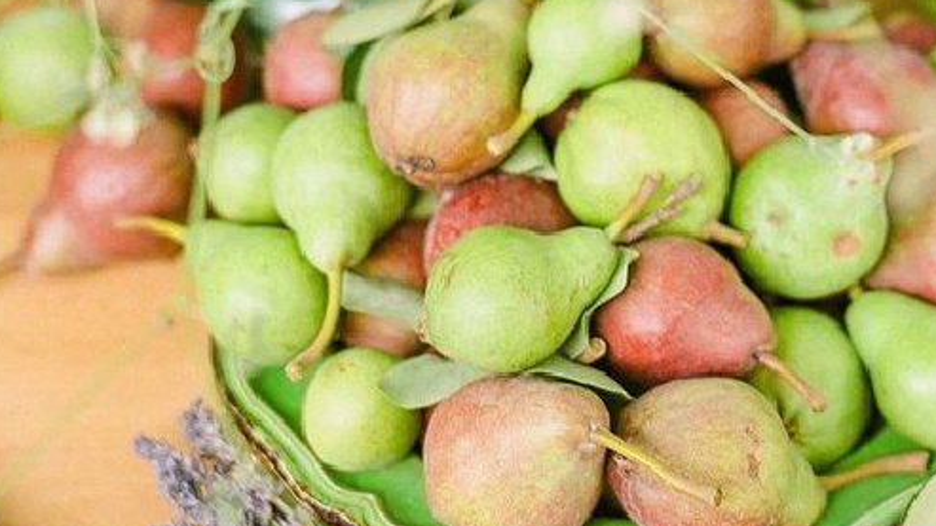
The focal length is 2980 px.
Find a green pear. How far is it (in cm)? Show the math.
Pixel: (711, 471)
Edges: (616, 428), (817, 517)
Span in pixels = √((817 − 616)² + (517 − 428)²) = 220 px
True span ≈ 5.3 cm
Distance from the camera = focal length × true span ÷ span in pixels = 2980 × 5.3 ÷ 220 = 71.8 cm
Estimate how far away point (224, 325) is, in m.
0.77
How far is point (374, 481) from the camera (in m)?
0.75
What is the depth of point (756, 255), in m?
0.77
